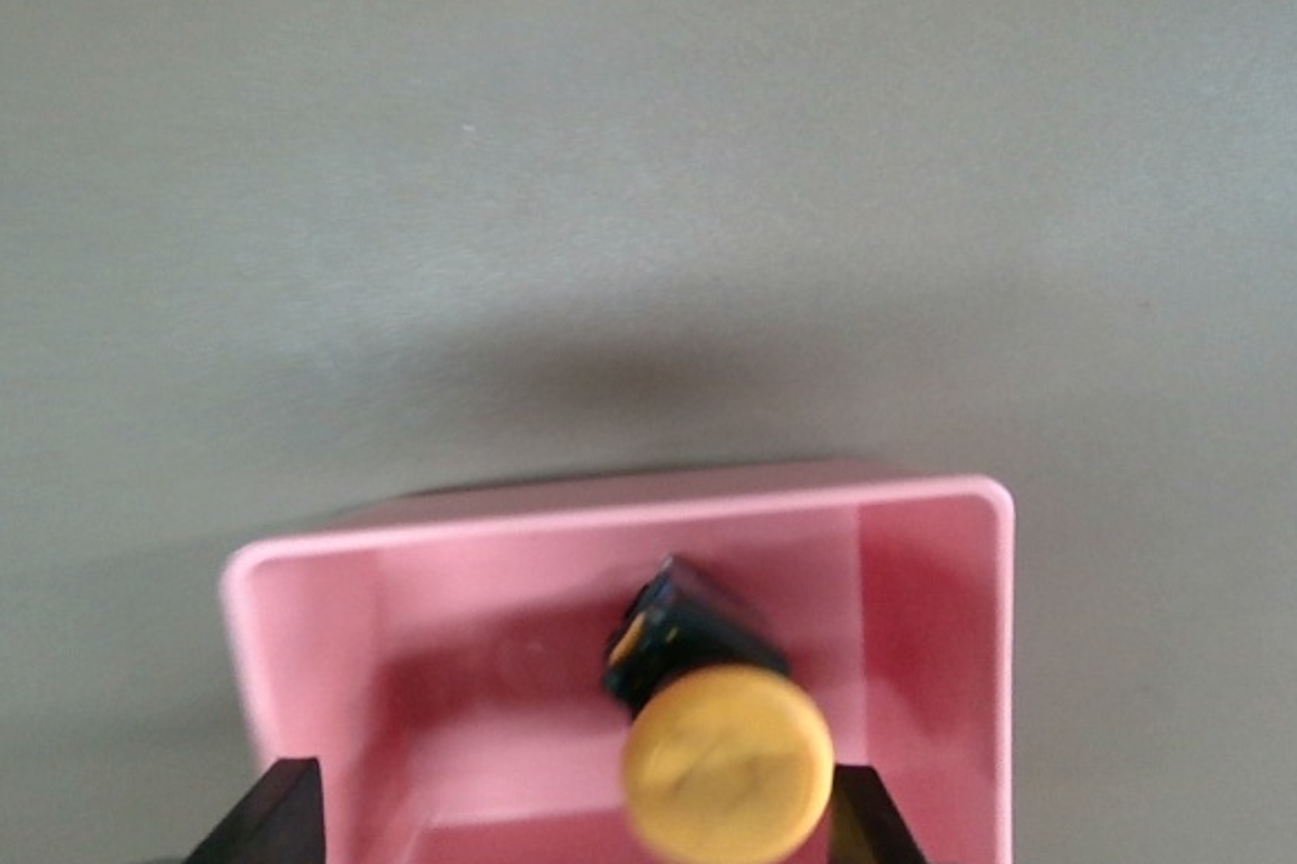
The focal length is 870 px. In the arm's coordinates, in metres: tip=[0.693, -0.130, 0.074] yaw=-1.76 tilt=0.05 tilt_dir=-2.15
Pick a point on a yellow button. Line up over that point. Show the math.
Yellow button: at (728, 764)
Where the gripper would land: (586, 655)
Gap right in the picture ~ 0.027 m
Gap up in the picture ~ 0.008 m (measured parallel to the ground, though from here the point appears below the landing spot)
Picture right, in the arm's axes = (cos(yaw), sin(yaw)) = (cos(-1.76), sin(-1.76)) = (-0.188, -0.982)
Picture up, in the arm's axes = (-sin(yaw), cos(yaw)) = (0.982, -0.188)
Move = gap right * picture right + gap up * picture up = 0.027 * (-0.188, -0.982) + 0.008 * (0.982, -0.188) = (0.003, -0.028) m
New position = tip + move = (0.693, -0.130) + (0.003, -0.028) = (0.696, -0.158) m
Distance to move = sqrt(0.003**2 + (-0.028)**2) = 0.028 m
Already lined up (within 0.02 m)? 0.028 >= 0.02, so no
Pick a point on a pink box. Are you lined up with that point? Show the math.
Pink box: at (420, 641)
Where the gripper would land: (586, 655)
Gap right in the picture ~ -0.044 m
Gap up in the picture ~ 0.006 m
Picture right, in the arm's axes = (cos(yaw), sin(yaw)) = (cos(-1.76), sin(-1.76)) = (-0.188, -0.982)
Picture up, in the arm's axes = (-sin(yaw), cos(yaw)) = (0.982, -0.188)
Move = gap right * picture right + gap up * picture up = -0.044 * (-0.188, -0.982) + 0.006 * (0.982, -0.188) = (0.014, 0.042) m
New position = tip + move = (0.693, -0.130) + (0.014, 0.042) = (0.707, -0.088) m
Distance to move = sqrt(0.014**2 + 0.042**2) = 0.044 m
Lined up (within 0.02 m)? 0.044 >= 0.02, so no
